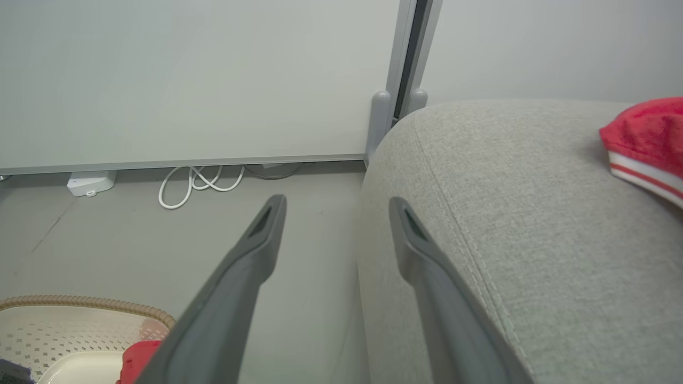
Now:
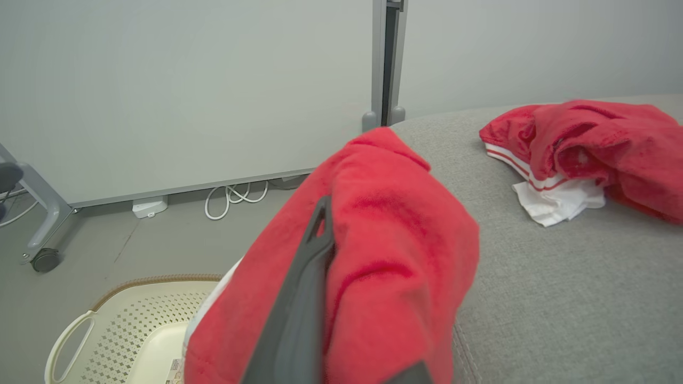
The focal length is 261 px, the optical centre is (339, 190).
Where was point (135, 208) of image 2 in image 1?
[71, 183]
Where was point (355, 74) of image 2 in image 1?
[371, 36]
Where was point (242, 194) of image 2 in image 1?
[209, 179]
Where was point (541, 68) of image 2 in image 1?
[598, 64]
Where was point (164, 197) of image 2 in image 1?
[111, 173]
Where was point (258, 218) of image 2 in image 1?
[225, 213]
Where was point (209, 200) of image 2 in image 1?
[166, 183]
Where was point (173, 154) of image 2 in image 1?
[118, 119]
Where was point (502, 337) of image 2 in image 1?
out of view
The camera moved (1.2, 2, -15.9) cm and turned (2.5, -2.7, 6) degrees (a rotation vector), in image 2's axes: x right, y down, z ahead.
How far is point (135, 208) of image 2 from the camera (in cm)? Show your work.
Same point in image 1: (71, 183)
Lens distortion: too large to triangulate
Depth by eye ≈ 79.3 cm
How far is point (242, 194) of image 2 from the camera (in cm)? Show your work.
Same point in image 1: (209, 179)
Lens distortion: small
Corrected for the turn = (209, 179) rotated by (-2.5, 2.7, -6) degrees = (224, 203)
Disparity in x = 224 - 242 = -18 px
Pixels from centre = 224 - 339 = -115 px
Depth = (focal length * move right - pixels from centre * move ahead) / disparity = (261 * 1.2 - (-115) * (-15.9)) / (-18) = (313.2 - 1828.5) / (-18) = -1515.3 / (-18) = 84.2 cm
